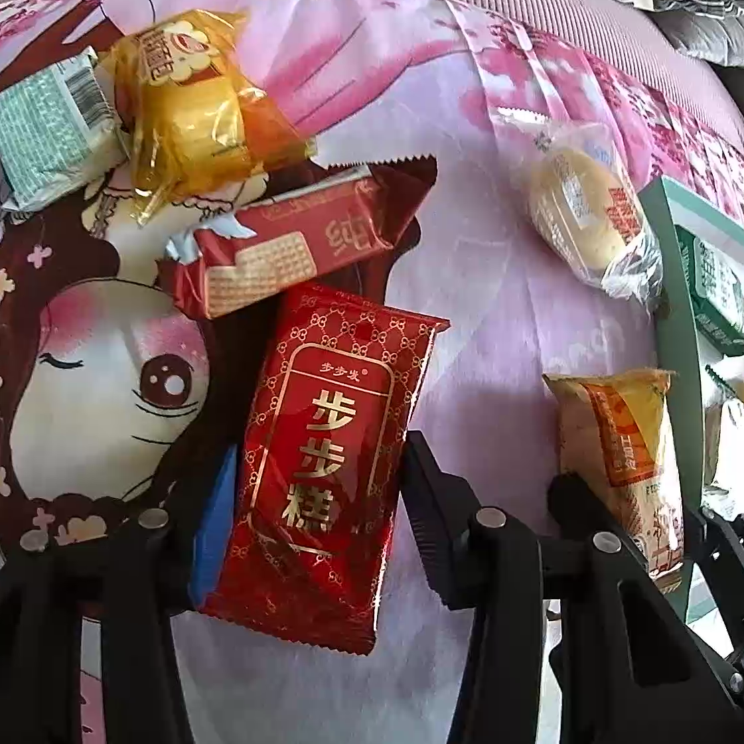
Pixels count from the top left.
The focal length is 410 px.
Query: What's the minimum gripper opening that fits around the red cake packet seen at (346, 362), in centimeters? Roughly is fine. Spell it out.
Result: four centimetres
